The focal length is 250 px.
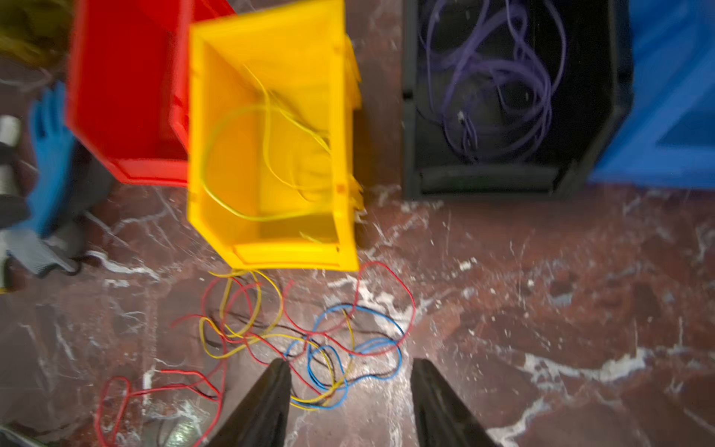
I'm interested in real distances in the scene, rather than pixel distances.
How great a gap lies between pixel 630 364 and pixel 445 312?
139 mm

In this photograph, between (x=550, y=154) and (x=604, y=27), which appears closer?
(x=604, y=27)

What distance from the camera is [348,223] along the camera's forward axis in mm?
168

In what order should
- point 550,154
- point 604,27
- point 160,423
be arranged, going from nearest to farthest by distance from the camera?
point 604,27 < point 550,154 < point 160,423

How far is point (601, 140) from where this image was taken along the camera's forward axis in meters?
0.147

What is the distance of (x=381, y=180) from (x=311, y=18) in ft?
0.415

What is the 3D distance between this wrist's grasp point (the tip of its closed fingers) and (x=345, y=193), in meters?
0.099

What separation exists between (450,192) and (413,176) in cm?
3.5

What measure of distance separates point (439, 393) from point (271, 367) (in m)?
0.055

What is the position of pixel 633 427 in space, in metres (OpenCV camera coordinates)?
(0.219, 0.145, 0.193)

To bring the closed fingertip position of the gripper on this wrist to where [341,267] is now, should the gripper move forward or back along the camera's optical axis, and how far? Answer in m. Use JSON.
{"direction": "forward", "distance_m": 0.112}

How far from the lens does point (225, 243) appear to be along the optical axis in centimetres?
21.0

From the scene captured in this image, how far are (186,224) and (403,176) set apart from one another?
0.802 ft

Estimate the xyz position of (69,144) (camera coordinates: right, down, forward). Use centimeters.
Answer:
(-31.1, -8.3, 27.8)

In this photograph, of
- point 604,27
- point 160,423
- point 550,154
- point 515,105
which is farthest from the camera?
point 160,423

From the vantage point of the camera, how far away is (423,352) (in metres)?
0.226

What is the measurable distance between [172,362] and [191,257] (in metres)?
0.111

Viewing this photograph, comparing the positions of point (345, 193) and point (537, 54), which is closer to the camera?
point (345, 193)

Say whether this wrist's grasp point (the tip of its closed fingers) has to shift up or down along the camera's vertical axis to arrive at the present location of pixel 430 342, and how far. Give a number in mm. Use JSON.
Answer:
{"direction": "down", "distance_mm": 47}

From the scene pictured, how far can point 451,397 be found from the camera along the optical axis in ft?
0.235

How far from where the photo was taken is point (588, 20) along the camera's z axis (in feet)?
0.495

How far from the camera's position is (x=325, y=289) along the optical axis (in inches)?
9.70

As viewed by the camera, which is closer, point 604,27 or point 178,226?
point 604,27

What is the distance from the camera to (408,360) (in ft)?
0.750

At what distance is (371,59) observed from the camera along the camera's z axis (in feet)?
0.790

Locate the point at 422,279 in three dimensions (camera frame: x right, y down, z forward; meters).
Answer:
(0.066, 0.046, 0.228)

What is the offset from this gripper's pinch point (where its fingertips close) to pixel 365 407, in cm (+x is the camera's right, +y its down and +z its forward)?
(1.4, 10.8, 14.0)
